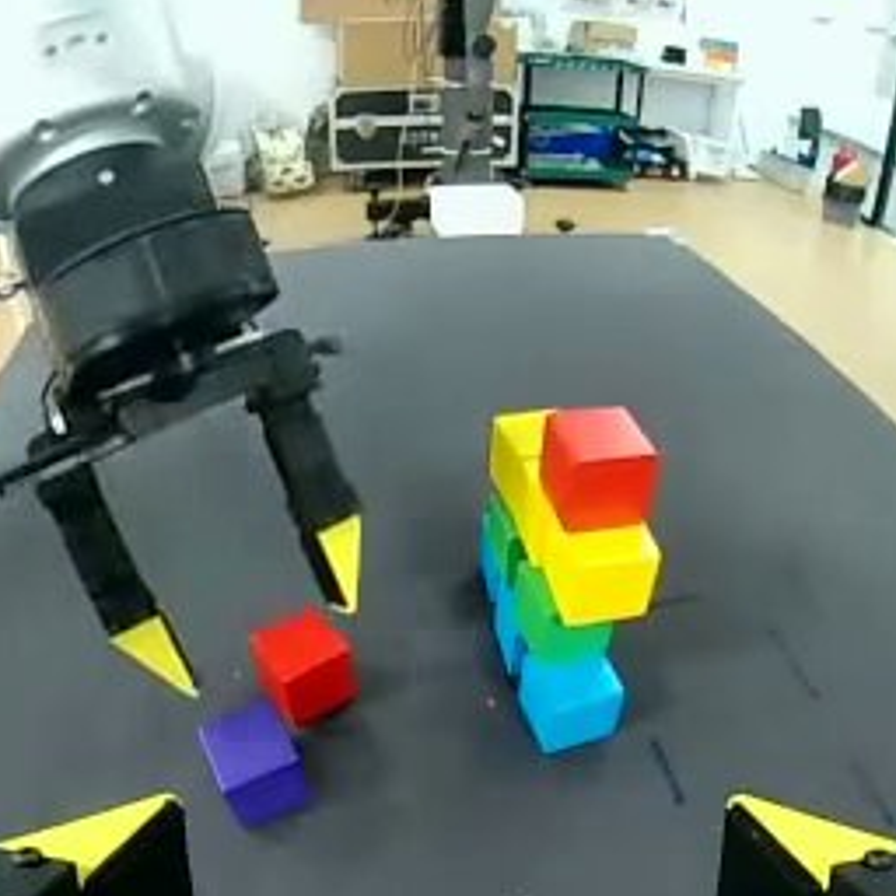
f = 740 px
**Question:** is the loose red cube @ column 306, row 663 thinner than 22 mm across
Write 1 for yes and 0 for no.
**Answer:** 0

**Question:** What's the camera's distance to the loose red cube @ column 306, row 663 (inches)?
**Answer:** 10.8

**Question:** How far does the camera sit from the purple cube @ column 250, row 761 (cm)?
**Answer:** 24.0

